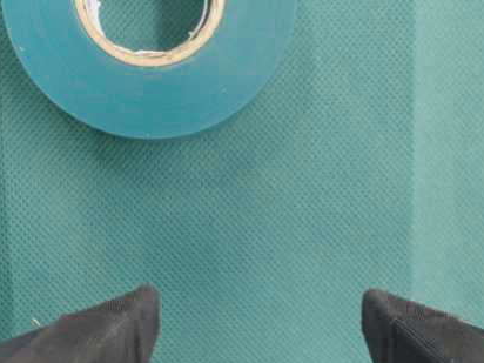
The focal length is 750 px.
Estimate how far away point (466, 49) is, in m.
0.20
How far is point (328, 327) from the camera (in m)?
0.21
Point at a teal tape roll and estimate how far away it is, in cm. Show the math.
Location: (123, 99)
Endpoints: (26, 69), (275, 69)
Span in pixels = 275 - 26 = 249 px
Real span ≈ 6.0 cm
Depth = focal length × real span / span in pixels = 750 × 6.0 / 249 = 18.1 cm
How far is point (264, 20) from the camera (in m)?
0.18
